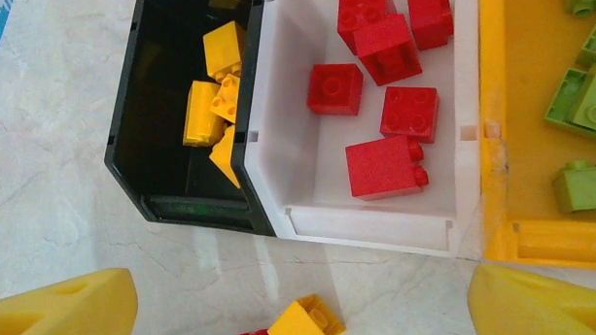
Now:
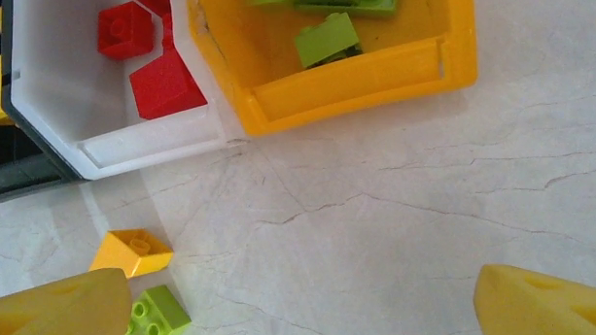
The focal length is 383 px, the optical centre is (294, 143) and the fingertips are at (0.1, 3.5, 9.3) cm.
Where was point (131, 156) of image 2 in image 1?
[338, 235]
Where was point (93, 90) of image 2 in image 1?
[299, 148]
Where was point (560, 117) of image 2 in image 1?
out of view
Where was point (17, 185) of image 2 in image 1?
[203, 218]
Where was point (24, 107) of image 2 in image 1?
[254, 169]
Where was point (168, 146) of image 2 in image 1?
[384, 239]
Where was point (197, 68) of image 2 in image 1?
[466, 194]
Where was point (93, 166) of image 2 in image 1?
[292, 231]
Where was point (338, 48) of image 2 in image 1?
out of view
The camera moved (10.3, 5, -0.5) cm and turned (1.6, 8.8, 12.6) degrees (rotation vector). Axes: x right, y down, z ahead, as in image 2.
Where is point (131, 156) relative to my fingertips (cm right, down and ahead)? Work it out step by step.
In image 1: (338, 235)
Lens distortion: small
Without the rotation = (338, 235) rotated by (-1.6, -8.8, -12.6) degrees = (300, 240)
Shift in x = 300 − 131 = 169 px
Pixels from centre = 300 − 294 = 6 px
Depth = (focal length × move right − pixels from centre × move ahead) ÷ shift = (383 × 10.3 − 6 × (-0.5)) ÷ 169 = (3944.9 − (-3)) ÷ 169 = 3947.9 ÷ 169 = 23.4 cm
Right of the camera = (x − centre x) × depth ÷ focal length = (131 − 294) × 23.4 ÷ 383 = -10.0 cm
Down from the camera = (y − centre y) × depth ÷ focal length = (156 − 143) × 23.4 ÷ 383 = 0.8 cm
From the fingertips = (right, down, depth) − fingertips = (-10.0, 0.8, 23.4) − (0.1, 3.5, 9.3) = (-10.1, -2.7, 14.1) cm
Between the fingers? no
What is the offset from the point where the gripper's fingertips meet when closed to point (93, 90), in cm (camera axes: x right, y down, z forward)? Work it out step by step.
In image 1: (299, 148)
Lens distortion: small
Without the rotation = (299, 148) rotated by (-1.6, -8.8, -12.6) degrees = (242, 164)
Shift in x = 242 − 93 = 149 px
Pixels from centre = 242 − 294 = -52 px
Depth = (focal length × move right − pixels from centre × move ahead) ÷ shift = (383 × 10.3 − (-52) × (-0.5)) ÷ 149 = (3944.9 − 26) ÷ 149 = 3918.9 ÷ 149 = 26.3 cm
Right of the camera ≈ -14.0 cm
Down from the camera ≈ -3.6 cm
From the fingertips = (right, down, depth) − fingertips = (-14.0, -3.6, 26.3) − (0.1, 3.5, 9.3) = (-14.1, -7.1, 17.0) cm
Between the fingers? no
